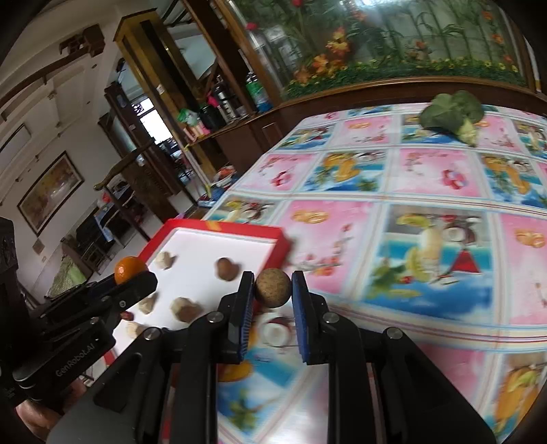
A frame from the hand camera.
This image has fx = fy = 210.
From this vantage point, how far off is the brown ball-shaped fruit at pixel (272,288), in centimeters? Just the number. 11.2
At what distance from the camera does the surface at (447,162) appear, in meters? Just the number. 0.216
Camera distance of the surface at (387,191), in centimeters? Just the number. 23.6
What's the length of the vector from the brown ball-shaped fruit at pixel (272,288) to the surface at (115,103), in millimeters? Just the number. 4040
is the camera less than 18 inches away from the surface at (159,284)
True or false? True
